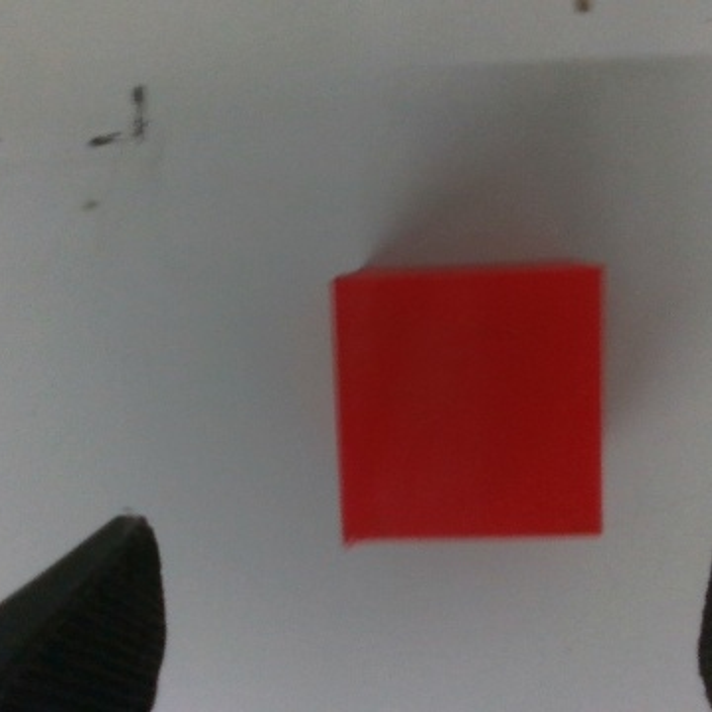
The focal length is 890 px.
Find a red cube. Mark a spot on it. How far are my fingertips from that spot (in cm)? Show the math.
Where the fingertips would meet: at (421, 601), depth: about 11.9 cm
Red cube: at (473, 404), depth: about 16.7 cm
Ahead = object depth - fingertip depth = 16.7 - 11.9 = 4.8 cm
Right of the fingertips: about 1.3 cm
Down from the fingertips: about -2.4 cm
Straight-line distance = sqrt(ahead^2 + right^2 + down^2) = sqrt(4.8^2 + 1.3^2 + (-2.4)^2) = 5.5 cm
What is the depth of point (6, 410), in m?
0.221
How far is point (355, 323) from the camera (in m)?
0.167
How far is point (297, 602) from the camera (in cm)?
22.1
